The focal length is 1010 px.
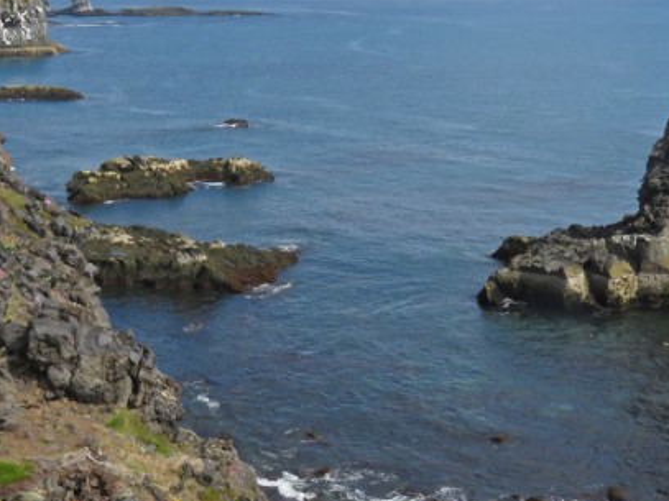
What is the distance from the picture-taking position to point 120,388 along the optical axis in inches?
1417

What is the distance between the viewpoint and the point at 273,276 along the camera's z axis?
7799cm

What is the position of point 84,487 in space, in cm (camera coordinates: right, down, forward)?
(-678, 641, 2685)

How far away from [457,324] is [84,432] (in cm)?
4286

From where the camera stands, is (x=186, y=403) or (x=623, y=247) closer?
(x=186, y=403)

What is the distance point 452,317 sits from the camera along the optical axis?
235 ft

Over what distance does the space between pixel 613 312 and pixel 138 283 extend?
3449 centimetres

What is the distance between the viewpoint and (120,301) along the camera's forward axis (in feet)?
236

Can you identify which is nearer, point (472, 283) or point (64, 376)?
point (64, 376)

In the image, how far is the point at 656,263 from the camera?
78204 millimetres

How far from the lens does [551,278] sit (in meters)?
75.3

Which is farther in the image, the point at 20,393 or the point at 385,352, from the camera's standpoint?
the point at 385,352

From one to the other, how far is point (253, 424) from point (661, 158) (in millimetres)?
44442

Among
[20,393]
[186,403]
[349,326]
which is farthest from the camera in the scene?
[349,326]

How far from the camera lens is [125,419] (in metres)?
33.7

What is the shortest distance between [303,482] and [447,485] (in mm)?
6928

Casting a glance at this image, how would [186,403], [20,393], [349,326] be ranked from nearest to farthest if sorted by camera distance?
1. [20,393]
2. [186,403]
3. [349,326]

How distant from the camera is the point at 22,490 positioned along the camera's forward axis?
25651mm

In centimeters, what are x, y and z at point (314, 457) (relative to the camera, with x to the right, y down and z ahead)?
(-111, 1038, 5114)

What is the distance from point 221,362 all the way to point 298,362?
4.76m

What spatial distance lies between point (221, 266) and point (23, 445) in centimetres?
4860

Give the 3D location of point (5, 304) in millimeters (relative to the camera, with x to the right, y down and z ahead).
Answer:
(-13550, 2259, 40298)

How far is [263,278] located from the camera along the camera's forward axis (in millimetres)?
77270
